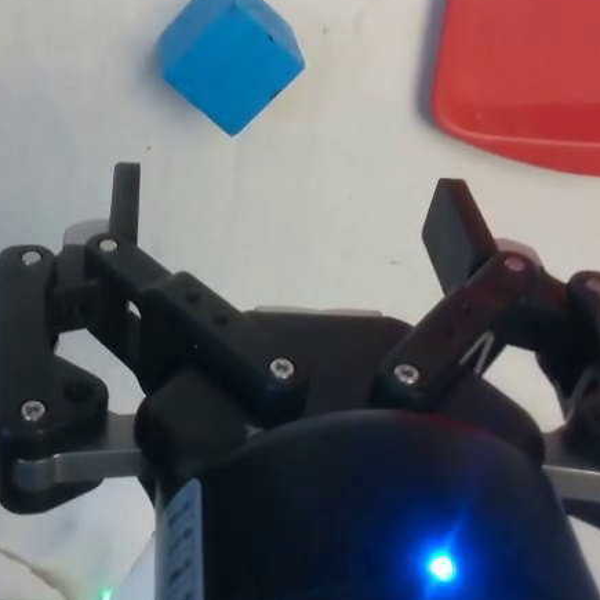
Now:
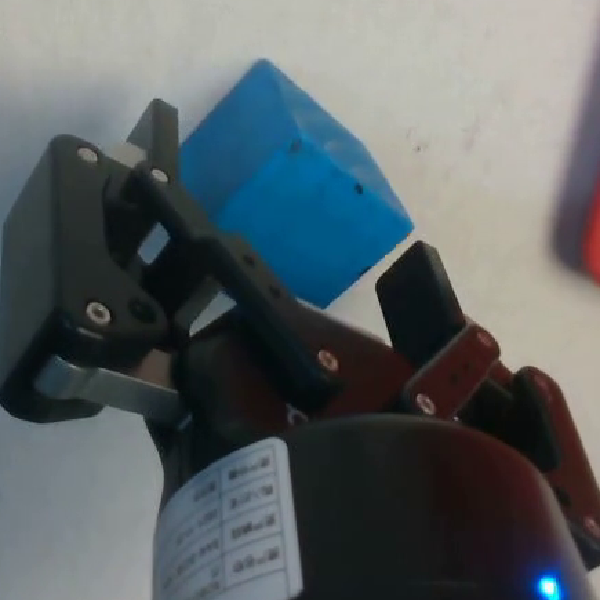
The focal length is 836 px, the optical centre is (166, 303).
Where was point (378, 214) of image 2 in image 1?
[282, 56]
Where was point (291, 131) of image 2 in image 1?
[231, 1]
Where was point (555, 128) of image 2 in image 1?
[413, 21]
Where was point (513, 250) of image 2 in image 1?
[392, 107]
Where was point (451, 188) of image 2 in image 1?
[348, 60]
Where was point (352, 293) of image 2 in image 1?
[286, 133]
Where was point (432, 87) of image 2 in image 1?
out of view
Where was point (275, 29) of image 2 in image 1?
out of view
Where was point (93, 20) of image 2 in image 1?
out of view
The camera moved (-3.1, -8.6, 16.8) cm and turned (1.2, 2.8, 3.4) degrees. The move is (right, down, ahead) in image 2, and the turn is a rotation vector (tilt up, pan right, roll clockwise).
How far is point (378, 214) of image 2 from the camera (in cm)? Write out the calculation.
Match in image 1: (282, 56)
Lens distortion: small
With the camera's turn undone = (282, 56) rotated by (-1.2, -2.8, -3.4) degrees = (226, 71)
Parallax in x = 226 - 378 = -152 px
Pixels from centre = 226 - 166 = 60 px
Depth = (focal length * move right - pixels from centre * move ahead) / parallax = (836 * (-3.1) - 60 * 16.8) / (-152) = (-2591.6 - 1008) / (-152) = -3599.6 / (-152) = 23.7 cm
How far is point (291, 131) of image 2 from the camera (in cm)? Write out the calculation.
Match in image 1: (231, 1)
Lens distortion: small
With the camera's turn undone = (231, 1) rotated by (-1.2, -2.8, -3.4) degrees = (172, 19)
Parallax in x = 172 - 291 = -119 px
Pixels from centre = 172 - 166 = 6 px
Depth = (focal length * move right - pixels from centre * move ahead) / parallax = (836 * (-3.1) - 6 * 16.8) / (-119) = (-2591.6 - 100.8) / (-119) = -2692.4 / (-119) = 22.6 cm
